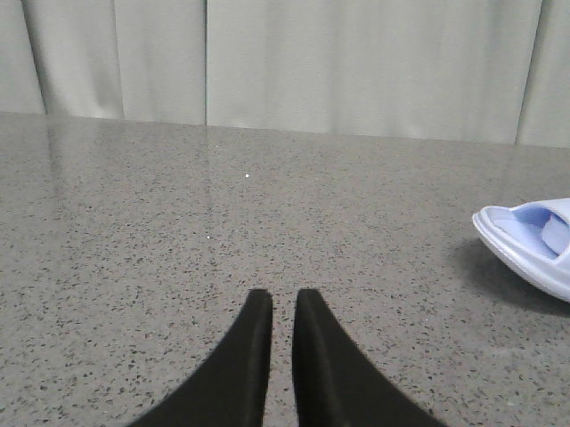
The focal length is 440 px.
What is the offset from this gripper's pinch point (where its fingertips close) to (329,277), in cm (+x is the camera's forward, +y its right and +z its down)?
(17.4, 3.0, 2.1)

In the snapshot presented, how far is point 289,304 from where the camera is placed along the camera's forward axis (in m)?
0.26

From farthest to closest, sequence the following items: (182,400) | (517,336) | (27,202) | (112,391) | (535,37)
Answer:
(535,37), (27,202), (517,336), (112,391), (182,400)

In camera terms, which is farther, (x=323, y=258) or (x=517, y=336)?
(x=323, y=258)

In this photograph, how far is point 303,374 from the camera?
0.302 feet

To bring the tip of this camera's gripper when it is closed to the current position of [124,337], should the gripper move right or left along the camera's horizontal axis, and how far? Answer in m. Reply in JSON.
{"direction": "left", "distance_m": 0.084}

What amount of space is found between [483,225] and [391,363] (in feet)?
0.40

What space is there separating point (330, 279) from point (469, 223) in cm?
15.8

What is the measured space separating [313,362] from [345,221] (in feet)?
0.97

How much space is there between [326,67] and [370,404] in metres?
0.57

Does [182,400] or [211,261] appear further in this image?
[211,261]

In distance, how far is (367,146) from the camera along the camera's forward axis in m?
0.58

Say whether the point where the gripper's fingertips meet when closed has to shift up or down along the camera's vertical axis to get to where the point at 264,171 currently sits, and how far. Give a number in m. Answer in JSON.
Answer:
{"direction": "up", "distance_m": 0.060}

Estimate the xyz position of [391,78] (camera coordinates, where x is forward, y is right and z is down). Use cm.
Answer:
(59.9, 14.4, -16.0)

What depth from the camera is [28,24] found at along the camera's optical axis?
0.59m

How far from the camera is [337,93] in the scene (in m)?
0.61

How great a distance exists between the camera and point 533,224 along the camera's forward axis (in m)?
0.30

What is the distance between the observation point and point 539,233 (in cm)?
29.2

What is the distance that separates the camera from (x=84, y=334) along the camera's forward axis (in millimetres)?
232

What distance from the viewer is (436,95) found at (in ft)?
1.97

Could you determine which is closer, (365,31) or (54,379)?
(54,379)

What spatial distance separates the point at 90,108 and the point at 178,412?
2.121ft

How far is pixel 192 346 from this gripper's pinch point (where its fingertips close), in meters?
0.13

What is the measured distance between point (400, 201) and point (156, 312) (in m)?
0.25

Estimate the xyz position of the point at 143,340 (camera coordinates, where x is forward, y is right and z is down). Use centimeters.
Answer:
(23.0, -7.4, 7.5)

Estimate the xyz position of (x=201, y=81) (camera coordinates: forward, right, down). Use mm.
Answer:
(605, -115, -158)

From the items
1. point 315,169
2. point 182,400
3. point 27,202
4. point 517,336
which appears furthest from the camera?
point 315,169
